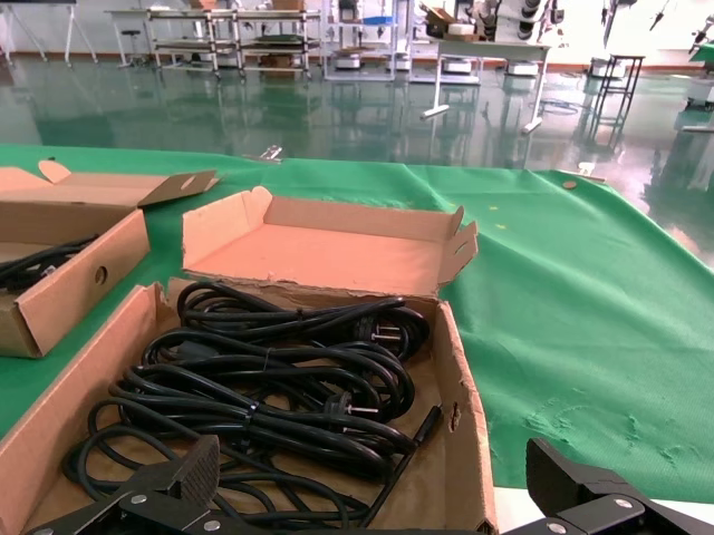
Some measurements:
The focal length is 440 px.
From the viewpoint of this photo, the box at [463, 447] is 0.23 m away.
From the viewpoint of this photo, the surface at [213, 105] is 4.04 m away.
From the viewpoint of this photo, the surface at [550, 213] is 0.57 m away.
